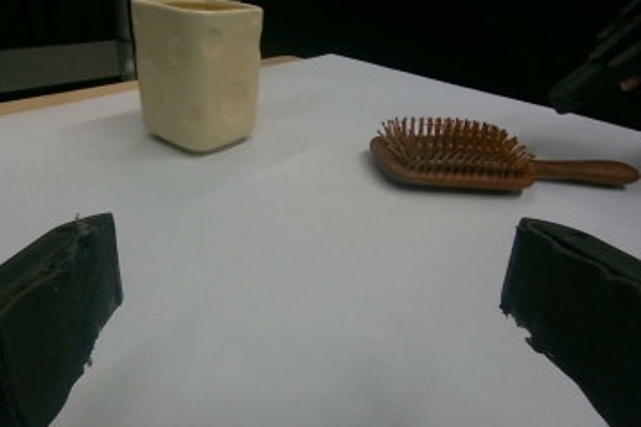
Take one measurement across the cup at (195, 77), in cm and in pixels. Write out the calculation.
Actual span ~ 10.0 cm
Edge pixels: (137, 77), (259, 77)
Span in the image = 259 - 137 = 122 px
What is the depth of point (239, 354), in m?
0.17
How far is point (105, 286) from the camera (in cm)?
8.4
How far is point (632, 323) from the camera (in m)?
0.06
